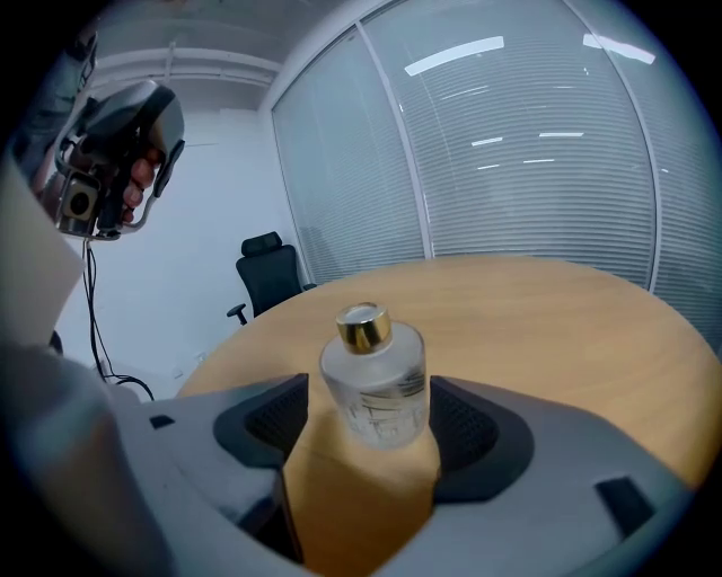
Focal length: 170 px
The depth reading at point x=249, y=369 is 22.1cm.
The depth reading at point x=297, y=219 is 132.3cm.
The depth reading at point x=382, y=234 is 91.9cm.
